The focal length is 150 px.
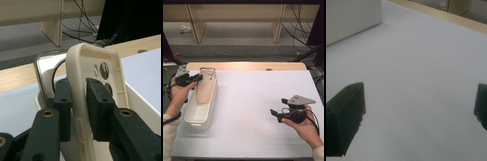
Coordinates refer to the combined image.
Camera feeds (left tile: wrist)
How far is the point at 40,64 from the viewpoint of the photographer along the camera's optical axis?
131mm

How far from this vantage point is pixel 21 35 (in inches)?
74.51

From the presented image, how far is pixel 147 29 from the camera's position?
4.195 feet

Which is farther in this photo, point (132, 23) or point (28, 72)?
point (132, 23)

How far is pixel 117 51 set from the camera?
18.31 inches

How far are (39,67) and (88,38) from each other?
1.900 m

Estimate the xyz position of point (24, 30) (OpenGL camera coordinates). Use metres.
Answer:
(-0.808, 0.721, -2.022)

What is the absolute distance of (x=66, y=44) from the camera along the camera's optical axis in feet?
5.833

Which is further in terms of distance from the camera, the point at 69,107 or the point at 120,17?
the point at 120,17

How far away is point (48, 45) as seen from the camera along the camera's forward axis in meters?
1.763

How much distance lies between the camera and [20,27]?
6.805 feet

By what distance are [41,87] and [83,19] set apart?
193.0cm

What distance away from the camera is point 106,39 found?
1569mm

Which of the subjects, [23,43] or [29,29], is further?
[29,29]

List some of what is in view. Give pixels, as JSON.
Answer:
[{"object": "beige phone case", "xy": [94, 70]}]

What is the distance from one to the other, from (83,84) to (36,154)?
0.060 m

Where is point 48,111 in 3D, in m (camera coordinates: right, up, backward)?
(-0.016, -0.015, -0.071)

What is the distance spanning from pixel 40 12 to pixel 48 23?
354 millimetres
